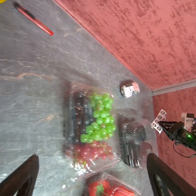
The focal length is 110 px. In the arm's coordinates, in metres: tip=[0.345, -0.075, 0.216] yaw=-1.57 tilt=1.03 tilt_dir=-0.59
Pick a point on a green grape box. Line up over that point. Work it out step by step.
Green grape box: pixel (90, 125)
Where the gripper would land: (28, 146)
Gap right in the picture ~ 0.114 m
Gap up in the picture ~ 0.043 m
Picture right, in the arm's axes = (cos(yaw), sin(yaw)) = (cos(-1.57), sin(-1.57)) = (0.001, -1.000)
Picture up, in the arm's axes = (-sin(yaw), cos(yaw)) = (1.000, 0.001)
Move = gap right * picture right + gap up * picture up = 0.114 * (0.001, -1.000) + 0.043 * (1.000, 0.001) = (0.043, -0.114) m
Target = tip + move = (0.345, -0.075) + (0.043, -0.114) = (0.388, -0.189) m
Distance to move = sqrt(0.043**2 + (-0.114)**2) = 0.122 m
Lined up to begin with (within 0.02 m)? 0.122 >= 0.02, so no
